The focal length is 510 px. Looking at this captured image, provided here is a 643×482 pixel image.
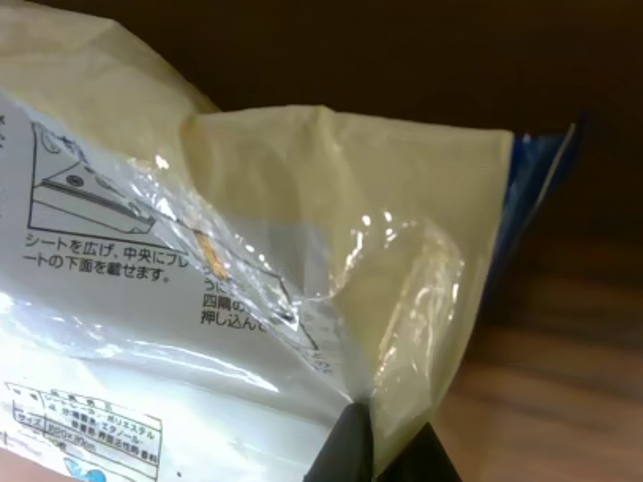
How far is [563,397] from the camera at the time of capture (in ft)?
0.263

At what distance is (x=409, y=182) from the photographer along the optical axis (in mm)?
76

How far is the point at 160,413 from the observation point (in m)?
0.121

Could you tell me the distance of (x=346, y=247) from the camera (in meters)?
0.087

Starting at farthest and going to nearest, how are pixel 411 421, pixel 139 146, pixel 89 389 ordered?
1. pixel 89 389
2. pixel 139 146
3. pixel 411 421

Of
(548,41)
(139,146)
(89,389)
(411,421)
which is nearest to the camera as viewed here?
(548,41)

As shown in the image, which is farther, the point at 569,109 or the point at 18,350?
the point at 18,350

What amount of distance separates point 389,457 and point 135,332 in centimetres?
6.5

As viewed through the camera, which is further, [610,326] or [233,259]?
[233,259]

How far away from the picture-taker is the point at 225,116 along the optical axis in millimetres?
93

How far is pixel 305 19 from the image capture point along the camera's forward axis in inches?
3.07

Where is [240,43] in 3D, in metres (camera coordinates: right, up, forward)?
(-0.013, 0.033, 0.088)

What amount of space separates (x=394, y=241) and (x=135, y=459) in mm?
91

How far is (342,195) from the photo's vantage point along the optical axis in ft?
0.274

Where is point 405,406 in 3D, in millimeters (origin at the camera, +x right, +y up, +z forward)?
(14, -28, 84)

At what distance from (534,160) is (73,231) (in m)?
0.096

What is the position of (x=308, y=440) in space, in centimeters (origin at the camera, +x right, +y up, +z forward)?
(-0.2, -4.1, 10.6)

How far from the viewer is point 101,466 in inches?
5.31

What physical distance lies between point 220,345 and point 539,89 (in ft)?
0.252

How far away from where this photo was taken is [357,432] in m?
0.078

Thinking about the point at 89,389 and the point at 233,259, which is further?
the point at 89,389

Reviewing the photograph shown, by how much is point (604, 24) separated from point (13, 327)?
13.5 cm
